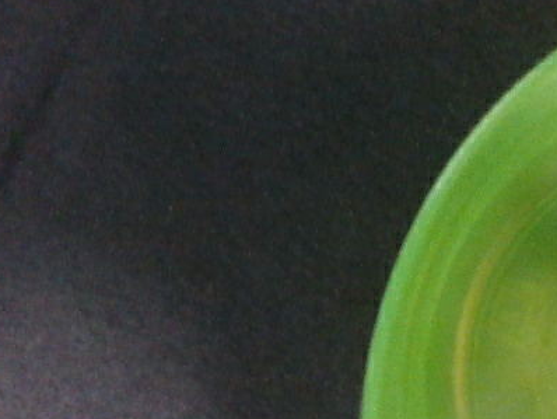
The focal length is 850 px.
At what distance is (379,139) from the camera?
14.6 cm

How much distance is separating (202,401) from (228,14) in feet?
0.220

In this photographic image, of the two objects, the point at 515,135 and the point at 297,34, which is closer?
the point at 515,135

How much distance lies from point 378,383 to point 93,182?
2.85 inches

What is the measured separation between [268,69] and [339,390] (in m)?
0.057

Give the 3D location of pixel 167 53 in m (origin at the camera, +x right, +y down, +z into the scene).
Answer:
(-0.019, -0.027, 0.149)

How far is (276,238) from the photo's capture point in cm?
14.8

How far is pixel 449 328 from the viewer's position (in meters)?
0.139

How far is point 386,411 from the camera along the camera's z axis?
10.7cm

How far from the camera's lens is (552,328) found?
141mm

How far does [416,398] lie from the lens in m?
0.134

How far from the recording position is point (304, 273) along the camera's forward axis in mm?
147

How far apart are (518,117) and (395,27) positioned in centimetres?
4.4

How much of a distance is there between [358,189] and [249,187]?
0.062ft

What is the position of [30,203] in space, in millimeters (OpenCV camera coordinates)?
(-43, -1, 151)

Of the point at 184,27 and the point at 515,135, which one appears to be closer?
the point at 515,135

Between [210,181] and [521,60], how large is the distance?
0.057 m

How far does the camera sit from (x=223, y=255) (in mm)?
148

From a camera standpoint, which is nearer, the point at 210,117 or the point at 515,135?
the point at 515,135

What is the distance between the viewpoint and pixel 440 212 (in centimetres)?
10.3

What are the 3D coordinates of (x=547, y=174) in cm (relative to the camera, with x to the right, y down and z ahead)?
(4.4, -0.6, 13.7)
